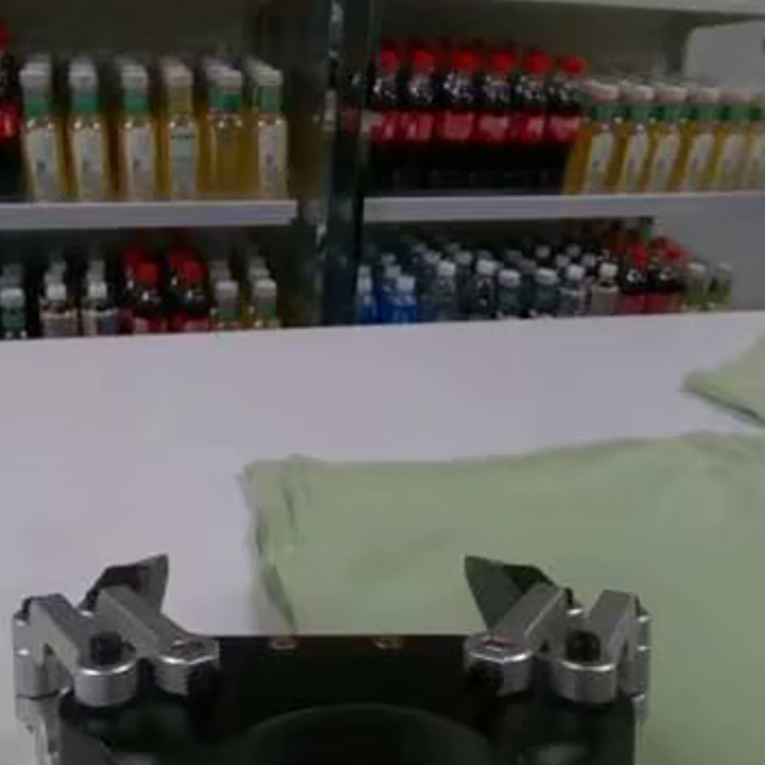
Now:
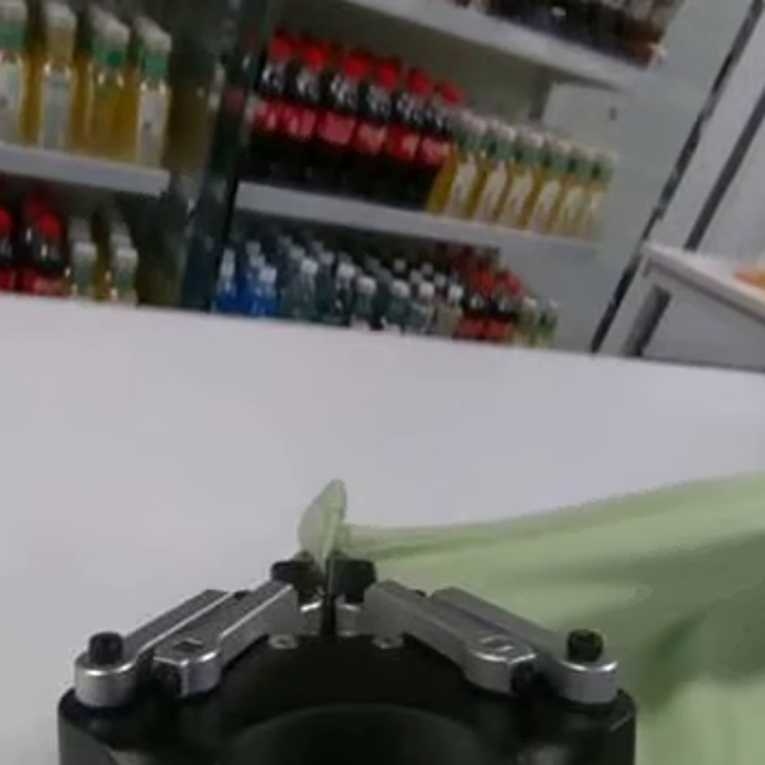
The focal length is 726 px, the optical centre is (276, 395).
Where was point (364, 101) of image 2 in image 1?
[481, 92]
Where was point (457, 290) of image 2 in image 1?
[609, 267]
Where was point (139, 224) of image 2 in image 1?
[274, 255]
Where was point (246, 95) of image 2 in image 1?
[360, 111]
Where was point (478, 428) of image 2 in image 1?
[641, 404]
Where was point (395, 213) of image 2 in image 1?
[531, 200]
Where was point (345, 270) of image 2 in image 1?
[484, 266]
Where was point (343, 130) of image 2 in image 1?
[462, 126]
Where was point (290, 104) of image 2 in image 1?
[405, 111]
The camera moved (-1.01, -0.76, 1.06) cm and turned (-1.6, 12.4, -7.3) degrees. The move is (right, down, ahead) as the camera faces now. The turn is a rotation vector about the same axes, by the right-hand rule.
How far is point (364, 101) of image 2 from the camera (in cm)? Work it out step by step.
Same point in image 1: (481, 92)
Lens distortion: small
Corrected for the turn = (481, 92) rotated by (1.6, -12.4, 7.3) degrees = (357, 99)
Disparity in x = 357 - 364 = -7 px, too small to triangulate
Estimated depth ≈ 128.6 cm
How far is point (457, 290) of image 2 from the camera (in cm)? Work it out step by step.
Same point in image 1: (609, 267)
Lens distortion: small
Corrected for the turn = (609, 267) rotated by (1.6, -12.4, 7.3) degrees = (448, 287)
Disparity in x = 448 - 457 = -9 px, too small to triangulate
Estimated depth ≈ 153.9 cm
